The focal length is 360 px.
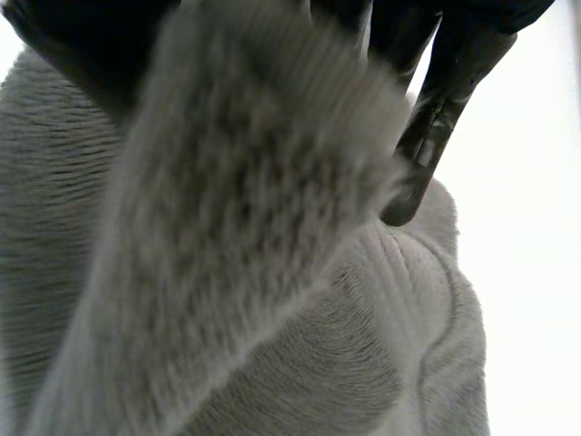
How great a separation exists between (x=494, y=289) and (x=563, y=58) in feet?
1.66

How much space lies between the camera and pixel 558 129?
0.54 meters

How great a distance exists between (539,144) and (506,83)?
0.10 meters

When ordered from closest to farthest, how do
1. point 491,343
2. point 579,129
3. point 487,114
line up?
point 491,343 → point 487,114 → point 579,129

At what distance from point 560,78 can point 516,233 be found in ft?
1.18

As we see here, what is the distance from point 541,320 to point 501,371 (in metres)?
0.10

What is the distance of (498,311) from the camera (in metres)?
0.36

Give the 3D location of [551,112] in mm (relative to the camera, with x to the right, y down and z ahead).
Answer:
(400, -156, 536)

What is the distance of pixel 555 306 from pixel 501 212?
14.1cm

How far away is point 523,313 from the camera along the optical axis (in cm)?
38.4

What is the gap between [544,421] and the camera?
1.186ft

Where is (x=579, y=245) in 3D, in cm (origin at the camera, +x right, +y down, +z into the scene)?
(41.9, 4.4, 50.8)

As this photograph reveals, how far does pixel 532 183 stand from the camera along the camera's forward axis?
45.9 centimetres

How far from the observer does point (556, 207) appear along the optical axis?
0.49 meters

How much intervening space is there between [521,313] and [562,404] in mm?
117

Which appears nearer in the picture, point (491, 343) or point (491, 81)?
point (491, 343)

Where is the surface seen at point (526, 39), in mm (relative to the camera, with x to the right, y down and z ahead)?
(357, -262, 529)

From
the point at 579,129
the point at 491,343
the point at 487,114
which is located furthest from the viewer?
the point at 579,129

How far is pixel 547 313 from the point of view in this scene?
41.3 centimetres

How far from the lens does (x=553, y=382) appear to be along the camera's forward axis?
1.275 feet

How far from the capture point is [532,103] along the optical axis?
501mm
